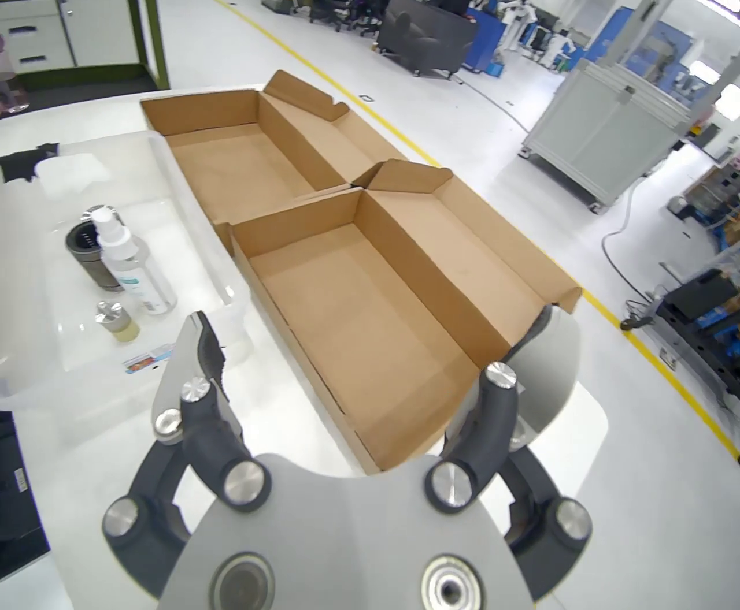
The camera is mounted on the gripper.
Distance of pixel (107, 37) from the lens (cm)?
126.7 centimeters.
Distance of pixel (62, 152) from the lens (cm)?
29.8 centimeters.
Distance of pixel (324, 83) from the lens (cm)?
213.9 centimeters.
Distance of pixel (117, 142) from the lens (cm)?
32.9 centimeters.
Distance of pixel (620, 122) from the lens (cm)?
170.7 centimeters.
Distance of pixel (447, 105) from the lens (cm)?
255.8 centimeters.
